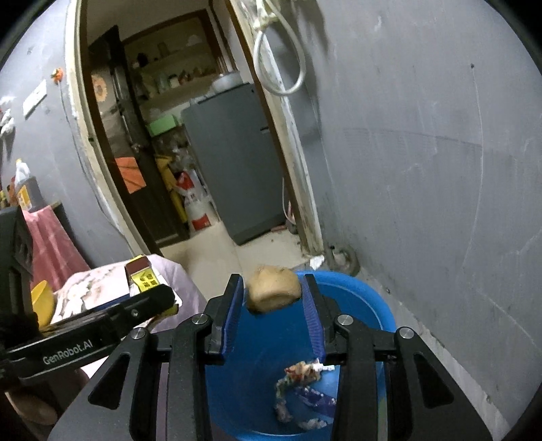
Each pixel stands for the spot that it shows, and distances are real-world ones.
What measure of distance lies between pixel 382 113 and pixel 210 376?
2.019ft

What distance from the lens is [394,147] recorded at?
411 mm

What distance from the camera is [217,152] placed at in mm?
990

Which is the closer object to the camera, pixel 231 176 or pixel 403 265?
pixel 403 265

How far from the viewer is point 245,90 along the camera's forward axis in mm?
913

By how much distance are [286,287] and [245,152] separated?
102.4 centimetres

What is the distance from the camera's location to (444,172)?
0.298 m

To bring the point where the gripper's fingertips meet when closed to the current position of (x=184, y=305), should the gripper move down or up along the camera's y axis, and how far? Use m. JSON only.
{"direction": "down", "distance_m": 0.098}

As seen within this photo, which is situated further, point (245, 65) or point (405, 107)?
point (245, 65)

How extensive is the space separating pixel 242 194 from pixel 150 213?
0.811m

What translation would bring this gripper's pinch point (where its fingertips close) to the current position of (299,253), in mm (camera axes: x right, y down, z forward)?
(152, 100, 905)

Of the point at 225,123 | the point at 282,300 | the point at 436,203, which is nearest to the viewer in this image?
the point at 282,300

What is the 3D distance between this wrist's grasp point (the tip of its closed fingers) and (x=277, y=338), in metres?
0.297

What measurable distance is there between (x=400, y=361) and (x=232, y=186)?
3.580 feet

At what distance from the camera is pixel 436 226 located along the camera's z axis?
14.60 inches

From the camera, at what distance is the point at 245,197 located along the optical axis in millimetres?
1136

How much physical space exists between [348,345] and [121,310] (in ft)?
0.365

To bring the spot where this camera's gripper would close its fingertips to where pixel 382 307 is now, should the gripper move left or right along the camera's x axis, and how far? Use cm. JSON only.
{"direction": "right", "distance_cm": 13.8}

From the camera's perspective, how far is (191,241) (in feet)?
4.996

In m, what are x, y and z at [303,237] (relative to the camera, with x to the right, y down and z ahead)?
(0.166, 0.053, 0.992)

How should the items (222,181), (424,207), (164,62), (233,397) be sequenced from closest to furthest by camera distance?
(233,397)
(424,207)
(222,181)
(164,62)

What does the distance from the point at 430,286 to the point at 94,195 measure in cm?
113.8

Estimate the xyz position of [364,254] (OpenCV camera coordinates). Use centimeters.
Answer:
(37.8, 11.1, 76.3)

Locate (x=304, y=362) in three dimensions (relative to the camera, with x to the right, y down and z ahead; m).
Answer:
(0.080, 0.311, 0.398)

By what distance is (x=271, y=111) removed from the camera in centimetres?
68.7

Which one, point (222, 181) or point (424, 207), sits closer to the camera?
point (424, 207)

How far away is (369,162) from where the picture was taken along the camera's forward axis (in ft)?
1.740
